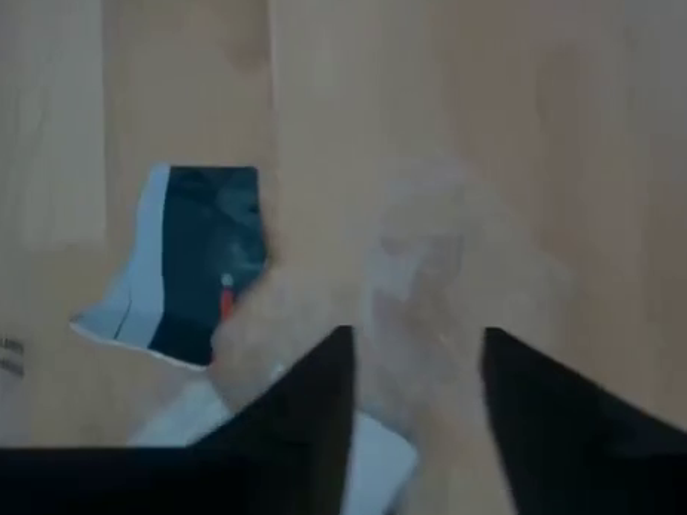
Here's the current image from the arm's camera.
Give the depth of point (x=344, y=212) relative to the camera. Use cm.
=> The range from the camera to point (x=344, y=212) is 23.6 cm.
Camera distance of point (x=487, y=156) in cm?
=> The depth of point (x=487, y=156) is 23.5 cm.
what depth is point (x=603, y=218) at
Use cm.
=> Seen from the camera, point (x=603, y=218) lies at a depth of 22.7 cm.
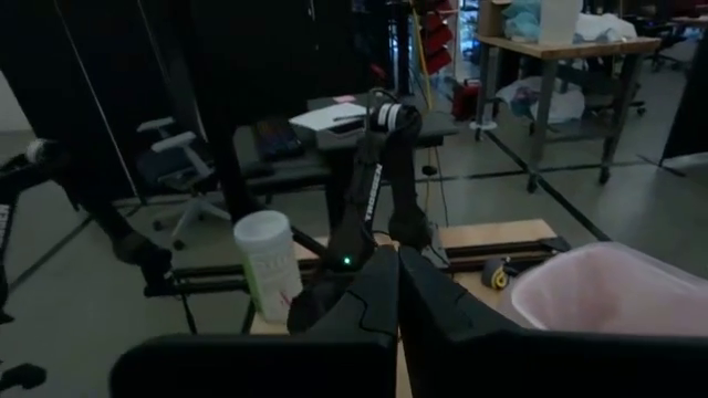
Give the depth of point (x=643, y=255) relative to the camera. Use cm.
=> The range from the camera to point (x=643, y=255) is 40.9 cm.
Camera distance of point (x=486, y=126) in cm?
=> The depth of point (x=486, y=126) is 391.8 cm.
what depth is point (x=83, y=226) at
Use cm.
=> Seen from the camera, point (x=83, y=226) lies at a depth of 299.8 cm.
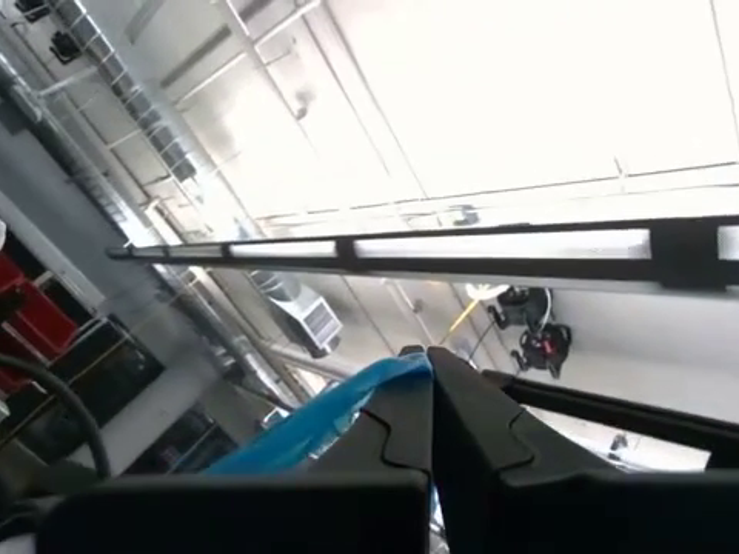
Give the depth of point (x=599, y=94) relative to the camera. Use cm.
=> The range from the camera to point (x=599, y=94) is 179.5 cm.
Camera distance of point (x=522, y=156) in cm?
=> The depth of point (x=522, y=156) is 217.5 cm.
what depth is point (x=5, y=91) at
Use cm.
=> Seen from the camera, point (x=5, y=91) lies at a depth of 407.7 cm.
